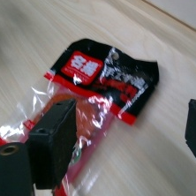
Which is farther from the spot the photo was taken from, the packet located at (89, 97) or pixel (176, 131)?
packet located at (89, 97)
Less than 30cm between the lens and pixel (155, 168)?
yep
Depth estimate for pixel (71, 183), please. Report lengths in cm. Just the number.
17.2
